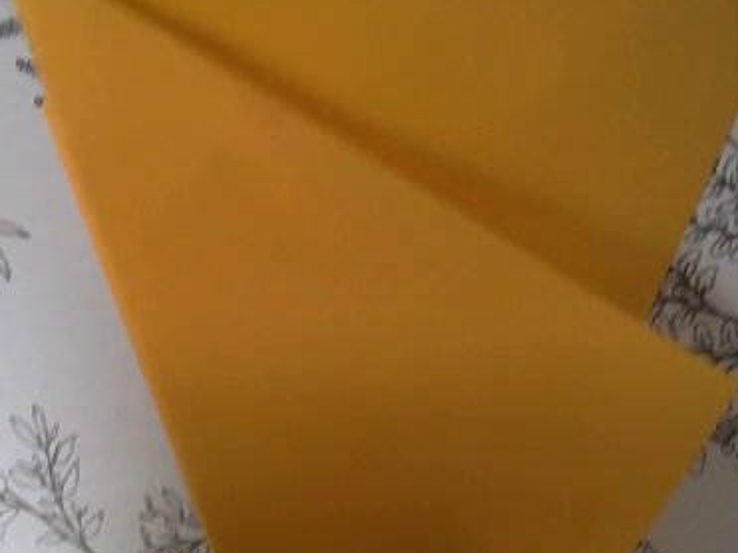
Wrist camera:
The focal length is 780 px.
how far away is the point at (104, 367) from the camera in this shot 12.0 cm
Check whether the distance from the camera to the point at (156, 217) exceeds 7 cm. yep
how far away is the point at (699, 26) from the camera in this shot 11.9 cm
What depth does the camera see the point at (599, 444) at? 11.1 cm
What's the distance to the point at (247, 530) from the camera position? 10.8 cm
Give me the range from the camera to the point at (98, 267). 12.1 cm
